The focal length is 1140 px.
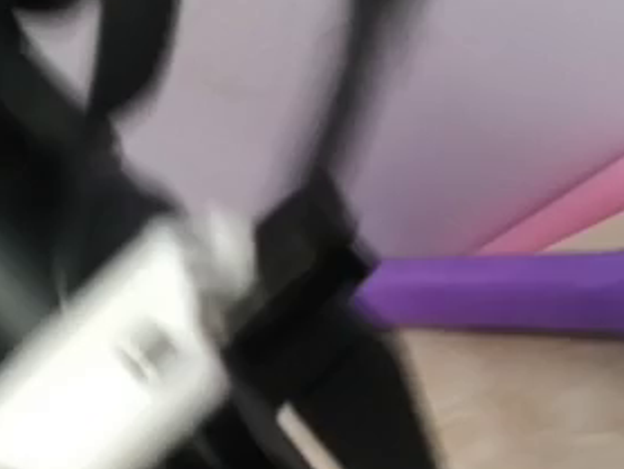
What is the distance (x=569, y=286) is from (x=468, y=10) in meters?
0.141

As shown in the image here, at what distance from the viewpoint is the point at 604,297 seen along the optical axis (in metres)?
0.465

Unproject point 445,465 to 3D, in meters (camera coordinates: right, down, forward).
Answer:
(0.056, 0.096, 0.471)

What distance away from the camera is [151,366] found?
0.119m

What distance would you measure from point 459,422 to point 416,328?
0.067 metres

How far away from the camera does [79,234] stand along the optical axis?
196 mm

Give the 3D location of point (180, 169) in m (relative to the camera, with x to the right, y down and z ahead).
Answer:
(-0.061, -0.031, 0.534)

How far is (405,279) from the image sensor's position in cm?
52.9

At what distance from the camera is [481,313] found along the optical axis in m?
0.506

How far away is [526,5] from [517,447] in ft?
0.685

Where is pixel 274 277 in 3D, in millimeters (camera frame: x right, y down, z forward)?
(-6, 7, 193)

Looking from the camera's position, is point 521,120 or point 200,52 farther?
point 521,120

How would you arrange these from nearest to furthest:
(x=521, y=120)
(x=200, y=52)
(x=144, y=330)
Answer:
(x=144, y=330)
(x=200, y=52)
(x=521, y=120)

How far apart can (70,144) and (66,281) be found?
28mm

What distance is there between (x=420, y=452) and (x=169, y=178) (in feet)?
1.172

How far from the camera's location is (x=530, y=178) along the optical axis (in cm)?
58.5

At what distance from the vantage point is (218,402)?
0.376ft

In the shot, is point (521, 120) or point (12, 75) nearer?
point (12, 75)

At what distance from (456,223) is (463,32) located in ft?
0.339

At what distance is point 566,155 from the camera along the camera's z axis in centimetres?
58.3

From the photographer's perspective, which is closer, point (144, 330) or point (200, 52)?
point (144, 330)

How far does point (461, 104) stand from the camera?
21.80 inches

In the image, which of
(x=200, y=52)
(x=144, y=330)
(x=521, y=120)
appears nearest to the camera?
(x=144, y=330)
